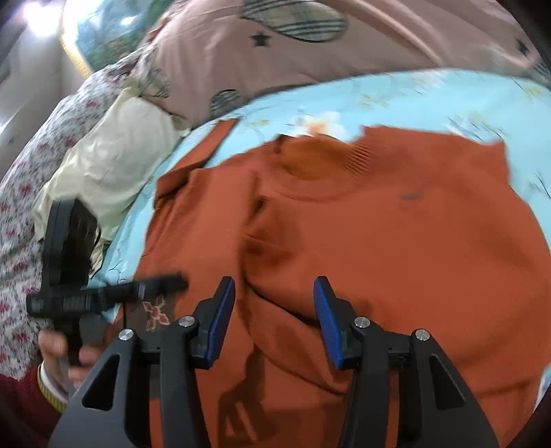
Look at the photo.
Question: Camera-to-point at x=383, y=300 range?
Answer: About 123 millimetres

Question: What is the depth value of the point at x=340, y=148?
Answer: About 223 millimetres

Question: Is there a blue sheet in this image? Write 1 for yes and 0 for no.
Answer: 1

